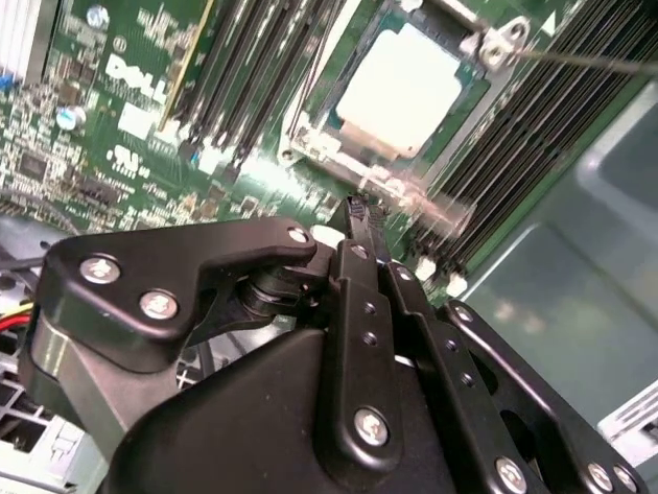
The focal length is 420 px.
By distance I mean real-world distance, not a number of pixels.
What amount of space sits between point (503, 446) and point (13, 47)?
0.212 meters

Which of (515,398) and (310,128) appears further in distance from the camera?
(310,128)

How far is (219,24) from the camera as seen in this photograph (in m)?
0.161

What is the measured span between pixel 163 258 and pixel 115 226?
0.495 ft

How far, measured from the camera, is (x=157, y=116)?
18.4 cm

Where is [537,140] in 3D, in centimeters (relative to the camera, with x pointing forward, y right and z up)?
(18.9, 9.6, 4.9)

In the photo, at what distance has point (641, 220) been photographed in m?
0.156

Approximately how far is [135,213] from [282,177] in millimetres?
78

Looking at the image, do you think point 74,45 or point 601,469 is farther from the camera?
point 74,45

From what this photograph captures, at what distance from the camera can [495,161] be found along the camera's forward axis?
0.194m

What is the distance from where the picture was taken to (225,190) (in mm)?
202

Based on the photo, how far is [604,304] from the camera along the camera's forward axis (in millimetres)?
153

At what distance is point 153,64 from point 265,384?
156 mm

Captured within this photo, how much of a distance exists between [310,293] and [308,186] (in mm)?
94

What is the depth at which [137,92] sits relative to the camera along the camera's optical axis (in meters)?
0.178

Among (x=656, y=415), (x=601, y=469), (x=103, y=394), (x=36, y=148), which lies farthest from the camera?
(x=36, y=148)

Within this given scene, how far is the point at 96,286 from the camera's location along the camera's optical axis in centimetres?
6.7

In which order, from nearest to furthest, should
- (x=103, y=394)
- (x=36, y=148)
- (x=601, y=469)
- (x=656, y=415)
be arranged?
(x=103, y=394) → (x=601, y=469) → (x=656, y=415) → (x=36, y=148)

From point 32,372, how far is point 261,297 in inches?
2.07

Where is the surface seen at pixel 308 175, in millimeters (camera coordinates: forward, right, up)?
(198, -10, 34)

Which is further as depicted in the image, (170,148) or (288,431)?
(170,148)

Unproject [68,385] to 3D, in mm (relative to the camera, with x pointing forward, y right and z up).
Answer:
(70, -45, -24)

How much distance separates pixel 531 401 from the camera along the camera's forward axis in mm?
101
